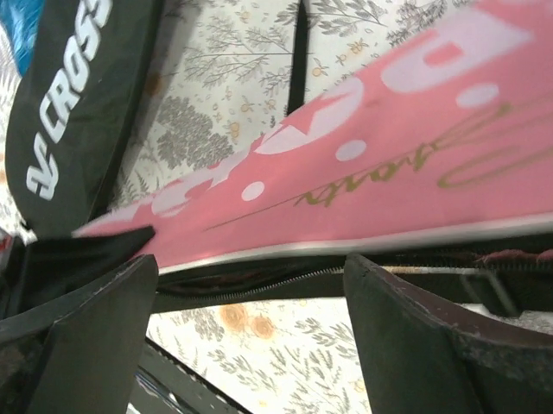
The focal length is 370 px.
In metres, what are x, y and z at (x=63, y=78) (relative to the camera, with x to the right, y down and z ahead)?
(-0.264, -0.159, 0.444)

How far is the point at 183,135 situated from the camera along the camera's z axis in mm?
458

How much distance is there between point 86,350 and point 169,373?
48.9cm

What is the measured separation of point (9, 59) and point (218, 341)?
61.8 cm

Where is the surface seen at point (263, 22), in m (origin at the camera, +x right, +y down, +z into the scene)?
(-0.014, -0.192, 0.389)

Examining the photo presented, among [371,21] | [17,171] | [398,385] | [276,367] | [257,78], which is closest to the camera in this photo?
[398,385]

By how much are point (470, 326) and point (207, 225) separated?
185mm

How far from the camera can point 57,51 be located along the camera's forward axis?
0.438 meters

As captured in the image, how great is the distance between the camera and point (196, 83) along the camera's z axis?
0.439m

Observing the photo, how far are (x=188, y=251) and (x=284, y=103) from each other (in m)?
0.219

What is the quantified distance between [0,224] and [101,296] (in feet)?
2.649

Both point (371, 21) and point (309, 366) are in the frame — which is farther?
point (309, 366)

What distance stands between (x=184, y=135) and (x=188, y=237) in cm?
24.9

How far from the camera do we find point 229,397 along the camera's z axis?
0.469 metres

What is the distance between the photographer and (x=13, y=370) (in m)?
0.057

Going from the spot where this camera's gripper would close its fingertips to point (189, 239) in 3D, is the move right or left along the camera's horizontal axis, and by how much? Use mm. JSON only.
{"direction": "left", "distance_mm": 45}

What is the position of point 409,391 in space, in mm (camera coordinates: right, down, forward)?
(31, 43, 88)

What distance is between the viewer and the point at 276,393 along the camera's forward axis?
43.3cm

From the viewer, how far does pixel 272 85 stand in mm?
392

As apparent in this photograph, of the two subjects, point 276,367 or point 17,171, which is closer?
point 276,367

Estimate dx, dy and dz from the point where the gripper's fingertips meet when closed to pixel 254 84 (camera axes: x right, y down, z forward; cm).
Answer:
(-1.3, -15.3, 25.4)

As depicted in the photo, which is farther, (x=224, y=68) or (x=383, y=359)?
(x=224, y=68)

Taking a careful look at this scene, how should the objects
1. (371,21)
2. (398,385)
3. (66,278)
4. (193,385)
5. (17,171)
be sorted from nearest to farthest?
(398,385)
(66,278)
(371,21)
(193,385)
(17,171)

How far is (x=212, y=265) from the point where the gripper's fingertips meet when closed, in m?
0.072

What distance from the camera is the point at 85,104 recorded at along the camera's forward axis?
1.450 feet

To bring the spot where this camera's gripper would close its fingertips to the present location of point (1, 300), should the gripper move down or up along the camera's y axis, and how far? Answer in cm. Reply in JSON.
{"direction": "down", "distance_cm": 3.3}

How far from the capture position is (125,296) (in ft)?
0.359
